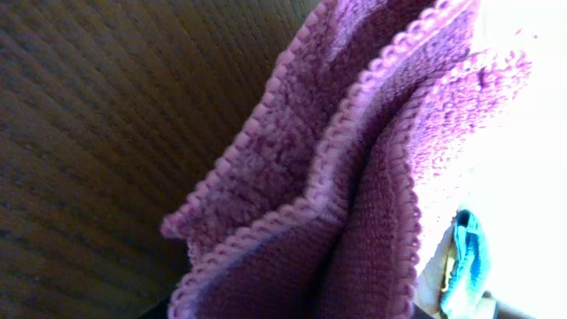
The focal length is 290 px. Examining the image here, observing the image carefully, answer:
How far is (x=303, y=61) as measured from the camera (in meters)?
0.07

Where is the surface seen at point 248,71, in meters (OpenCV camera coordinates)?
(-0.011, -0.027, 0.087)

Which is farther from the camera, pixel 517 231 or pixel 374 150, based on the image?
pixel 517 231

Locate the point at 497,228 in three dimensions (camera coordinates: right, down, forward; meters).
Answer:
(0.582, 0.187, 0.784)

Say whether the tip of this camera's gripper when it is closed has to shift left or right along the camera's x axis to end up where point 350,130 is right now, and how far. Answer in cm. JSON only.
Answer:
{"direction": "right", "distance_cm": 1.7}

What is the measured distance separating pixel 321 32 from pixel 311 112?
0.02 meters

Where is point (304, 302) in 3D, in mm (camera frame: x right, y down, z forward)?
(6, 46, 92)

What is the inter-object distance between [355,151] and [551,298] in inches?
50.84

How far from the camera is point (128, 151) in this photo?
0.07 meters

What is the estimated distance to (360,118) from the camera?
0.07 m

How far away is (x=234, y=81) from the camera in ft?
0.28

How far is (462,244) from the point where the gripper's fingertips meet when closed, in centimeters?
53.7

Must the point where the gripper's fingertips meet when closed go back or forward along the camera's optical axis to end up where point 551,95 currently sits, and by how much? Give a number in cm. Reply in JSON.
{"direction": "forward", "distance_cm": 35.1}

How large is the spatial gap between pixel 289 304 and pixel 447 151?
7.0 cm

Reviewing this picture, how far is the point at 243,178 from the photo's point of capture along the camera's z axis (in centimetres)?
7.5

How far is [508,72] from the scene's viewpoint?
0.08 meters

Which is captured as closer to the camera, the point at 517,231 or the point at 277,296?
the point at 277,296

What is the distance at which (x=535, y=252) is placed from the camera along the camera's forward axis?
0.79 metres

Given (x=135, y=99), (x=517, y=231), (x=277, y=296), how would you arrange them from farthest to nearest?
(x=517, y=231)
(x=277, y=296)
(x=135, y=99)

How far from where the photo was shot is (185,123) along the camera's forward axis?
7.5 centimetres

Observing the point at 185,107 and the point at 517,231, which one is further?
the point at 517,231

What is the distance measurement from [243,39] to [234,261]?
6.1 cm

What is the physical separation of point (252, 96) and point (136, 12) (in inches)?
1.48

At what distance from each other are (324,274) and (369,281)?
22 millimetres

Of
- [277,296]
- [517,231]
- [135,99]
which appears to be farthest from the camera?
[517,231]

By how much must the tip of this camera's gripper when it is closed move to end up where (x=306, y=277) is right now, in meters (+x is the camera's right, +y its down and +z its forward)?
(0.007, 0.001, -0.011)

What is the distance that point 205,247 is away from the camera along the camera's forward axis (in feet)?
0.24
